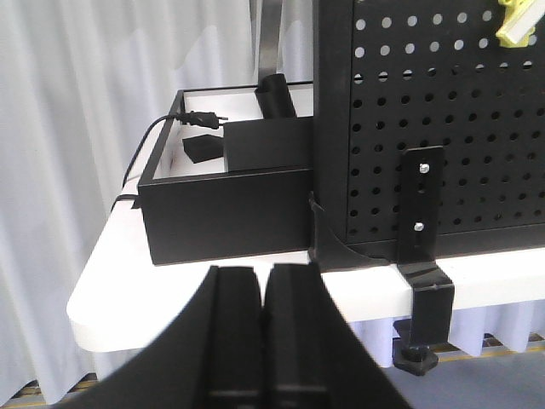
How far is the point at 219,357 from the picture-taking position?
0.076 meters

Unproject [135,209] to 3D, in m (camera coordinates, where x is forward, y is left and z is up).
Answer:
(0.447, 0.135, -0.024)

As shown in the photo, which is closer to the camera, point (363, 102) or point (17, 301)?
point (363, 102)

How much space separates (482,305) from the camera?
314mm

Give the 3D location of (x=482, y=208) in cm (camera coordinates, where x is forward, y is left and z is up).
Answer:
(31.5, -16.3, -1.6)

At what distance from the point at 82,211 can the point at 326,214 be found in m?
0.904

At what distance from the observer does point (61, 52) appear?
94.5cm

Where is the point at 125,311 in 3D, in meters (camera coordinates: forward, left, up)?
(0.298, 0.097, -0.088)

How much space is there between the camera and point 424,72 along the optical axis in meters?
0.272

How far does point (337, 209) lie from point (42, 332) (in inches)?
44.76

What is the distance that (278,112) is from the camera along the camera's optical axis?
0.653 metres

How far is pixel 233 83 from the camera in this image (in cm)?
101.6

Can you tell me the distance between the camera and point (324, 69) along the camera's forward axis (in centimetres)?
26.4

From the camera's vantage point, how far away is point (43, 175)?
0.996 metres

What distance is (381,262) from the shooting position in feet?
1.060

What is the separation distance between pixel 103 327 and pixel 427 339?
23.3 cm

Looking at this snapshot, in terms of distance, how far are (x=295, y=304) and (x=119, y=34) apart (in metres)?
0.977

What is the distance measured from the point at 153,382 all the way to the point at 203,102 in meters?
0.677

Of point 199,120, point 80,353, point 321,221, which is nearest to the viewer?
point 321,221

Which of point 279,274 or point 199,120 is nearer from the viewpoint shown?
point 279,274

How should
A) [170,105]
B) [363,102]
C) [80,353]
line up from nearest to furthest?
[363,102]
[170,105]
[80,353]

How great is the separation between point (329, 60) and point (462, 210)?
0.152 m

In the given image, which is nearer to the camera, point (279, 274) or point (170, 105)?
point (279, 274)
